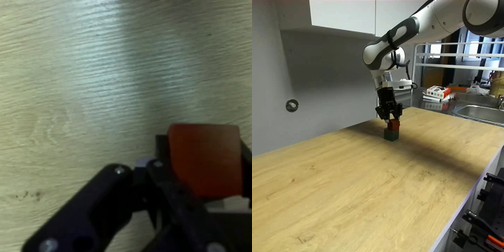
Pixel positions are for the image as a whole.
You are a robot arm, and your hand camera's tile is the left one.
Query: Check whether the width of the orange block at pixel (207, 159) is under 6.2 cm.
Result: yes
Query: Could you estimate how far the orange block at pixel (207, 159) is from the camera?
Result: 14 cm
